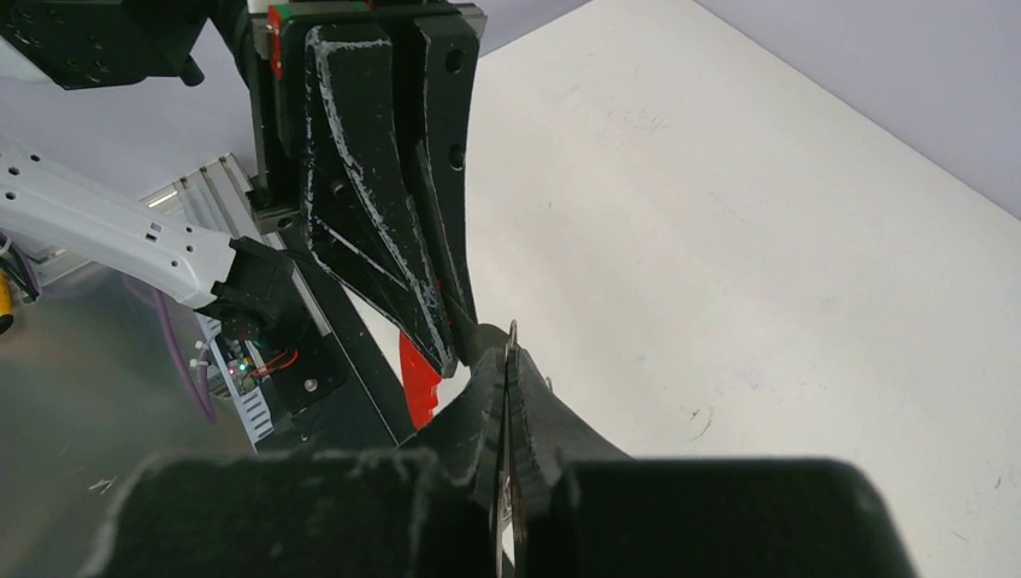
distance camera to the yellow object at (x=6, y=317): 0.629 meters
